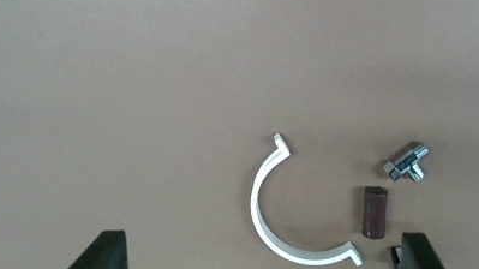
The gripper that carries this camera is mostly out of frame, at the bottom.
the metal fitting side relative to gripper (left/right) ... Right.
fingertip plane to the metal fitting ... 0.415 m.
